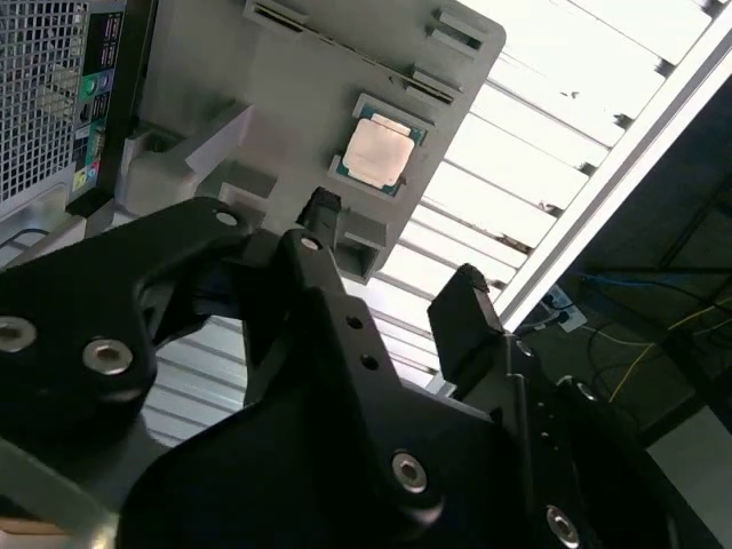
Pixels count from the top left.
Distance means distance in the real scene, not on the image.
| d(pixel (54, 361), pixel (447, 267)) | 36 centimetres |
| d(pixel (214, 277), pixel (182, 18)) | 27 centimetres |
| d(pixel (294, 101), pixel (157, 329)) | 27 centimetres |
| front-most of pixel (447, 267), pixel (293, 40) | pixel (293, 40) |
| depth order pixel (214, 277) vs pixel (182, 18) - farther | pixel (182, 18) |
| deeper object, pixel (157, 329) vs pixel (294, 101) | pixel (294, 101) |
